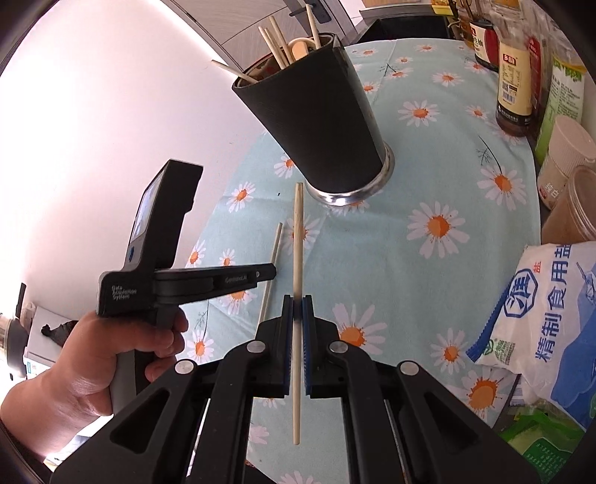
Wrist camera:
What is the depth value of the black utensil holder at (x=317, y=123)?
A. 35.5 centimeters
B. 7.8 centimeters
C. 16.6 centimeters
C
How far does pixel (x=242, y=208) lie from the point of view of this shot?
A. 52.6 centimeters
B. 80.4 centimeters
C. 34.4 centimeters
C
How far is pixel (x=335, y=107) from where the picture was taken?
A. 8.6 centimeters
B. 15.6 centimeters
B
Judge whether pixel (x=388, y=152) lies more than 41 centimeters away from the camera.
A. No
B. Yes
A
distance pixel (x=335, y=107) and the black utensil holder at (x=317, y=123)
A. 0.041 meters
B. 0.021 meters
B
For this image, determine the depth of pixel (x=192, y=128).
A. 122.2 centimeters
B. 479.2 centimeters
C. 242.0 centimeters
A
